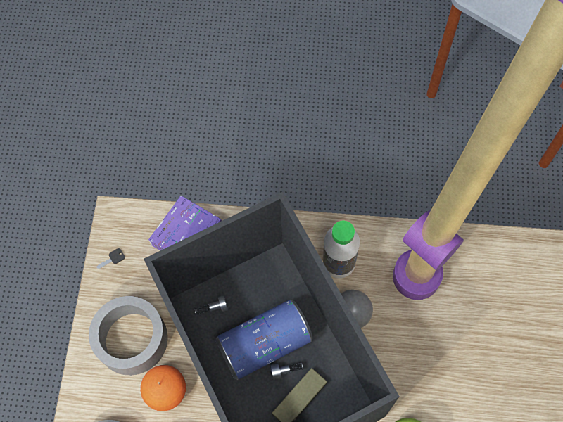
camera depth of the bottle at 340,249 (centimetres): 107.4
excess range of the spot at 316,385 relative to the spot at 347,420 (centimetres): 16.7
nearest to cam (the spot at 130,3|the key at 113,258): key at 113,258
the bolt at 213,306 z distance from camera (centimetres): 113.6
